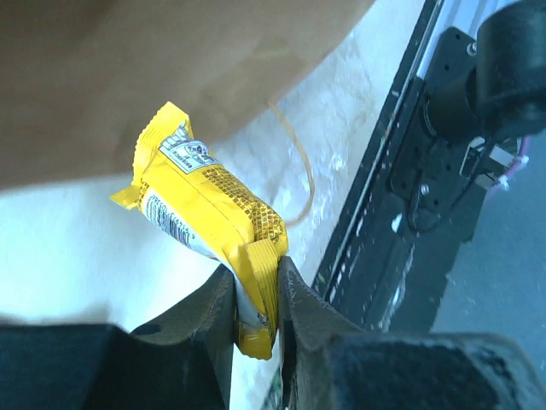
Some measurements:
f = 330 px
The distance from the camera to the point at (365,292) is 13 inches.
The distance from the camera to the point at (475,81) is 11 inches.
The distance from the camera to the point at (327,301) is 12 inches.
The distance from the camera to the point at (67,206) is 10 inches.
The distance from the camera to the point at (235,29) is 12 inches.
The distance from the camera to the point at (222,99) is 12 inches.
